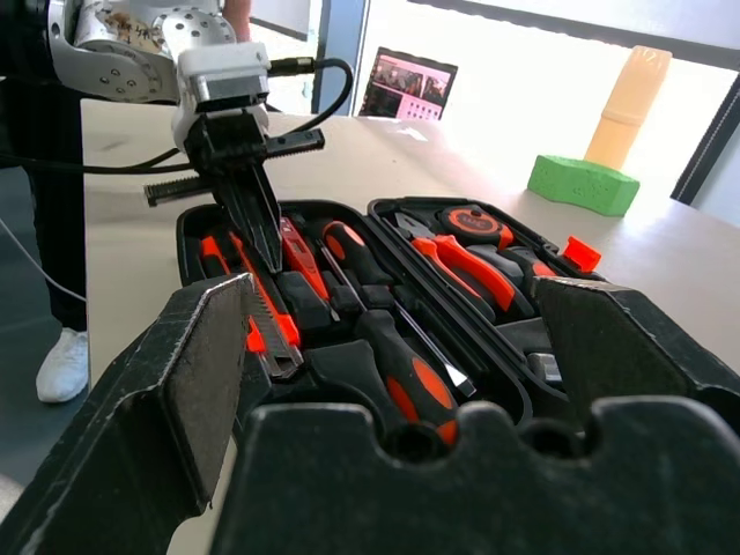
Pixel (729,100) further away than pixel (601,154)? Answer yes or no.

Yes.

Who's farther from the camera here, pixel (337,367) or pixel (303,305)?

pixel (303,305)

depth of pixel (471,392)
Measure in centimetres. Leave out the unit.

24.0

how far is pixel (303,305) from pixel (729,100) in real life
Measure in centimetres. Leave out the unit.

81.1

